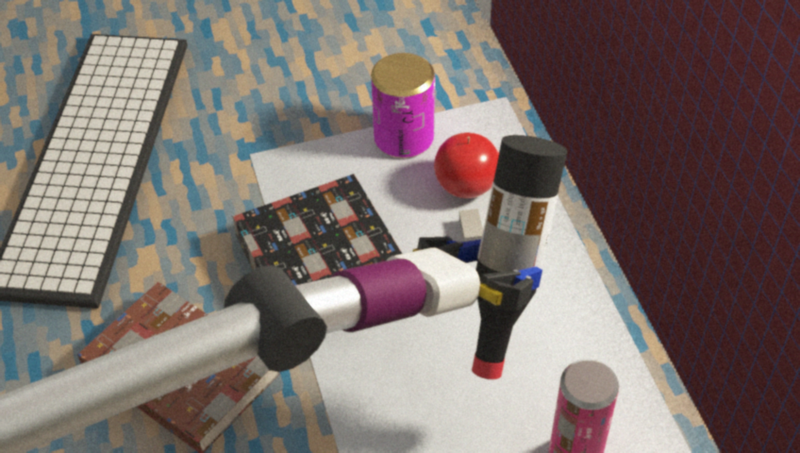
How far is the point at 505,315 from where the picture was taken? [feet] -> The camera is separated from the point at 505,315 by 3.5 feet.
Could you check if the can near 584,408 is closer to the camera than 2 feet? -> No.
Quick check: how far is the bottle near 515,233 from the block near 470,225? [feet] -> The distance of the bottle near 515,233 from the block near 470,225 is about 0.9 feet.
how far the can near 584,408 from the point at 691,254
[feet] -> The distance of the can near 584,408 from the point at 691,254 is about 2.4 feet.
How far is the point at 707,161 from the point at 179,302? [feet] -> The point at 707,161 and the point at 179,302 sit about 2.4 feet from each other.
